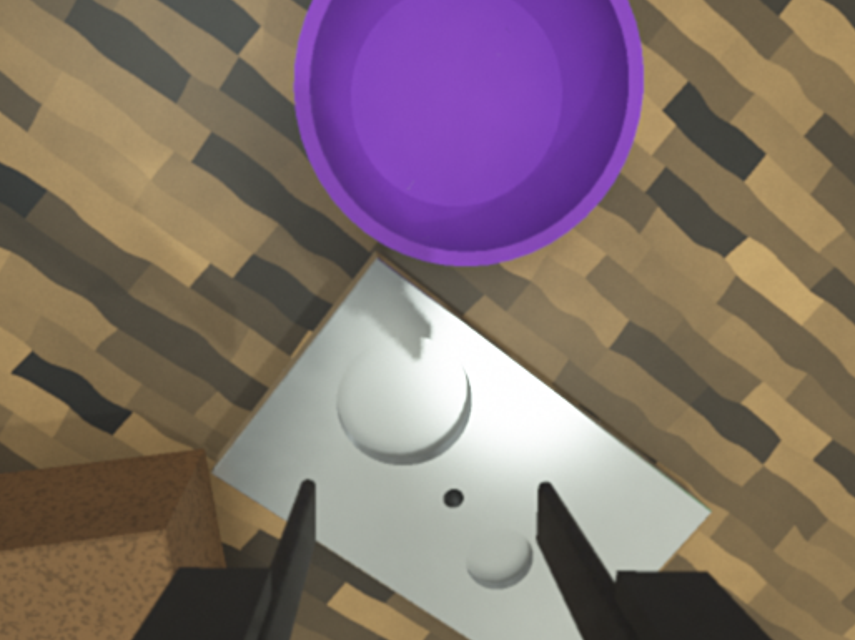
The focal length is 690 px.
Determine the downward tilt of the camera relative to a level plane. 75 degrees
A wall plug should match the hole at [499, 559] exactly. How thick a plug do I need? 0.023 meters
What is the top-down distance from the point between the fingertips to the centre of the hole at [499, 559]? 0.062 meters
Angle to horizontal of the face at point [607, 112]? 74 degrees
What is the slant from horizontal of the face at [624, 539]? 0 degrees
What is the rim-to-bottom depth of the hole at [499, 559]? 0.004 meters
